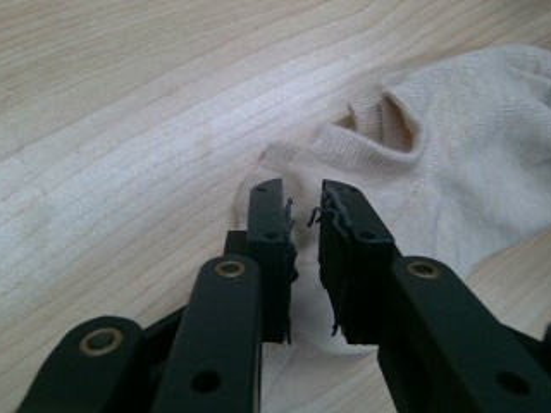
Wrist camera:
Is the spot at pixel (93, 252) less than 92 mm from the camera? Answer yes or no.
No.
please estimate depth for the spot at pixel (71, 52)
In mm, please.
Somewhere near 129 mm.
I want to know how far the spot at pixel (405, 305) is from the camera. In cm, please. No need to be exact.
7 cm from the camera.
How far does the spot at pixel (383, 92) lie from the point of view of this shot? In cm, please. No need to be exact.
Close to 15 cm.
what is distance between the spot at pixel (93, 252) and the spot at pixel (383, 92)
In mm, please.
I'd say 124 mm.
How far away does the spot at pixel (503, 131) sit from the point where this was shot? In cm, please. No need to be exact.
About 16 cm.
